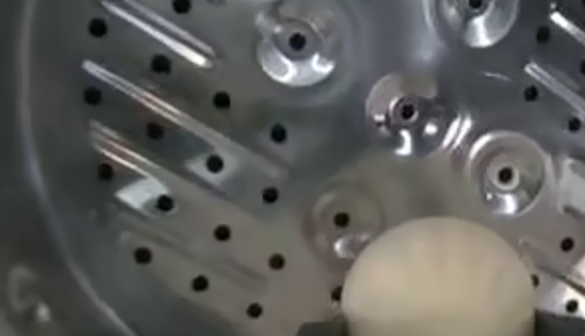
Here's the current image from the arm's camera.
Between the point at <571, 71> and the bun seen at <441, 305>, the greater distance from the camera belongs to the point at <571, 71>.
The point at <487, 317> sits 21.2 cm from the camera.
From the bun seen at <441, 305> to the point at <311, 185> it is 7.6 cm.
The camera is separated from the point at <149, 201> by 26.5 cm.
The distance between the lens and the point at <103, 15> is 25.3 cm.
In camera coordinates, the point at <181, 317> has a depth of 26.7 cm.
